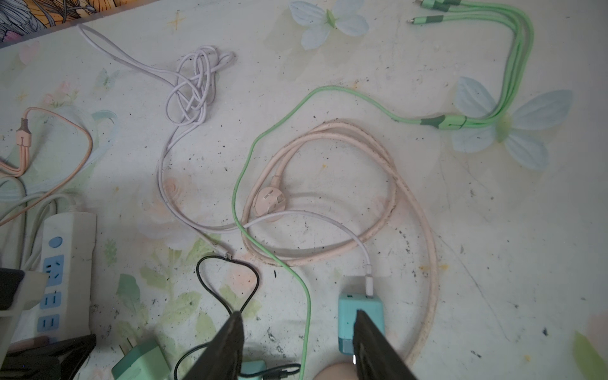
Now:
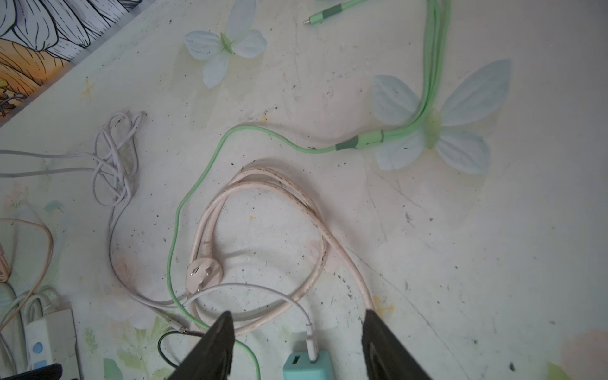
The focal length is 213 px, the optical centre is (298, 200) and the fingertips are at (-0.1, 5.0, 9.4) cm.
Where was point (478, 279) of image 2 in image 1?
[526, 253]
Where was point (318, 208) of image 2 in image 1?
[396, 167]
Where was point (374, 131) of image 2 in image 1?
[459, 116]
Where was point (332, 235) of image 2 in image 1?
[409, 189]
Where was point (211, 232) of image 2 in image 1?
[282, 170]
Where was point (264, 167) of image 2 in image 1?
[351, 123]
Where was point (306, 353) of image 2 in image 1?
[363, 289]
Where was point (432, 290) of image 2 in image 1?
[484, 257]
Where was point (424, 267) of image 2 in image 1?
[480, 237]
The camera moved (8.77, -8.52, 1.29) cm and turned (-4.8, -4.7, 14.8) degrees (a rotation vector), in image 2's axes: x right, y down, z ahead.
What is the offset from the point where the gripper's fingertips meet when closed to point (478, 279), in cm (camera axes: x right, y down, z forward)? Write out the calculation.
In image 1: (526, 253)
Lens distortion: small
Corrected for the turn = (526, 253) rotated by (4.8, 4.7, -14.8) degrees = (570, 171)
Disparity in y = 171 - 279 = -108 px
Pixels from centre = 171 - 200 = -29 px
Depth = (focal length * move down - pixels from centre * move ahead) / disparity = (213 * (-8.52) - (-29) * 1.29) / (-108) = (-1814.76 - (-37.41)) / (-108) = -1777.35 / (-108) = 16.5 cm
Right of the camera ~ 14.1 cm
Down from the camera ~ 5.6 cm
Offset = (right, down, depth) - fingertips = (14.1, 5.6, 16.5) - (-0.1, 5.0, 9.4) = (14.2, 0.6, 7.1) cm
Between the fingers? no
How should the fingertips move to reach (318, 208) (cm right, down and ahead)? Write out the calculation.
In image 1: (396, 167)
Lens distortion: small
Corrected for the turn = (396, 167) rotated by (4.8, 4.7, -14.8) degrees = (405, 119)
Disparity in y = 119 - 208 = -89 px
Pixels from centre = 119 - 200 = -81 px
Depth = (focal length * move down - pixels from centre * move ahead) / disparity = (213 * (-8.52) - (-81) * 1.29) / (-89) = (-1814.76 - (-104.49)) / (-89) = -1710.27 / (-89) = 19.2 cm
Right of the camera = (x - centre x) * depth / focal length = (318 - 298) * 19.2 / 213 = 1.8 cm
Down from the camera = (y - centre y) * depth / focal length = (208 - 200) * 19.2 / 213 = 0.7 cm
Offset = (right, down, depth) - fingertips = (1.8, 0.7, 19.2) - (-0.1, 5.0, 9.4) = (1.9, -4.3, 9.8) cm
Between the fingers? no
